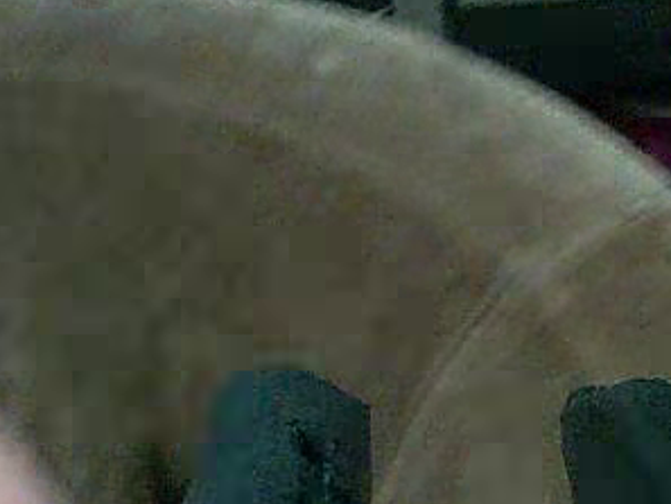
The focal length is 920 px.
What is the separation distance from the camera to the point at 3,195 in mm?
426

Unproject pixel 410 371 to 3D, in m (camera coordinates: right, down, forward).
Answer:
(0.028, 0.045, 0.336)

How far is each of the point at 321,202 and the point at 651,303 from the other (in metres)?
0.13

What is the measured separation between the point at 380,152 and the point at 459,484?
13.1cm

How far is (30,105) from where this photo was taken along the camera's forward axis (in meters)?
0.43

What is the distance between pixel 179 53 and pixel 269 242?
0.10m

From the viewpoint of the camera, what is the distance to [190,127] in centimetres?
39.4

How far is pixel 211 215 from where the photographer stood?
15.18 inches

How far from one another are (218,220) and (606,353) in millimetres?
172

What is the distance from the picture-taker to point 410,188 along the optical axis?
347mm

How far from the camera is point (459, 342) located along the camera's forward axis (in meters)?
0.32

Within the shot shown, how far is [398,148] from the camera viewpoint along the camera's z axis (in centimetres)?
35.6

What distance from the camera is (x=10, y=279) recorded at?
0.43 meters

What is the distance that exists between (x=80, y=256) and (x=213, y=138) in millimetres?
85

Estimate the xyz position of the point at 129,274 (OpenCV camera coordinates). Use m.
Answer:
(-0.089, 0.010, 0.407)

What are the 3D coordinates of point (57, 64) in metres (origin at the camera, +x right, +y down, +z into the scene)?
(-0.125, -0.084, 0.431)

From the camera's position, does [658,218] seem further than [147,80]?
No

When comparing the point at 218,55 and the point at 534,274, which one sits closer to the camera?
the point at 534,274

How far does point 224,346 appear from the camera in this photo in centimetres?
38.4

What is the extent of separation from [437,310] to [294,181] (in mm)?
81
